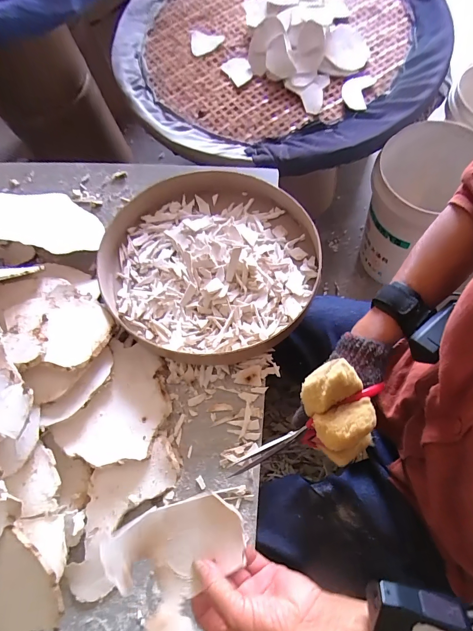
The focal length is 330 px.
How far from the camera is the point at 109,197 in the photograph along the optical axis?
0.622m

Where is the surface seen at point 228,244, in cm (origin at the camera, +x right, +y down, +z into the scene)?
(-0.6, -9.5, 51.0)

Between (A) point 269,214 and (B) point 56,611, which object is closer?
(B) point 56,611

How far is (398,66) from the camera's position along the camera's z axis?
859 millimetres

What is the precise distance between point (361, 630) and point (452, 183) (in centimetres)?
100.8

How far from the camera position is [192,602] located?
26.0cm

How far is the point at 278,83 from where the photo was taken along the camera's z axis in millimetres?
876

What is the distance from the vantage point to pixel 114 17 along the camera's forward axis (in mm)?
1386

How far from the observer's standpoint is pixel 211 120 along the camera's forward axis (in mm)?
910

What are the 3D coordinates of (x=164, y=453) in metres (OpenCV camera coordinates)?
(-0.087, 0.175, 0.404)

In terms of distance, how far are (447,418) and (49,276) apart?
521 millimetres

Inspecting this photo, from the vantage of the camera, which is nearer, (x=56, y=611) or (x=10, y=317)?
(x=56, y=611)

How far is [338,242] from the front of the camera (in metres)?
1.104

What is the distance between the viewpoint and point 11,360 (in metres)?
0.410

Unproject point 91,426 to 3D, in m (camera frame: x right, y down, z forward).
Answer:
(-0.172, 0.140, 0.414)

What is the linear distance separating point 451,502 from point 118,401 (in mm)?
386

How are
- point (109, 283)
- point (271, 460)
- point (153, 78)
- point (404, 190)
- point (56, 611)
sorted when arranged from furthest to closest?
1. point (153, 78)
2. point (404, 190)
3. point (271, 460)
4. point (109, 283)
5. point (56, 611)

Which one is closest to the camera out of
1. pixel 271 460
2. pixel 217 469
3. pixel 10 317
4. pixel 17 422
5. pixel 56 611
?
pixel 56 611

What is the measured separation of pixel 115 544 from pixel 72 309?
11.46 inches

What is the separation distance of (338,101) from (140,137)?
762 mm

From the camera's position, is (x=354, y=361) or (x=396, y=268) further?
(x=396, y=268)

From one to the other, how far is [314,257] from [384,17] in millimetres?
809

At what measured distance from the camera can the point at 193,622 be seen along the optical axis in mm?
252
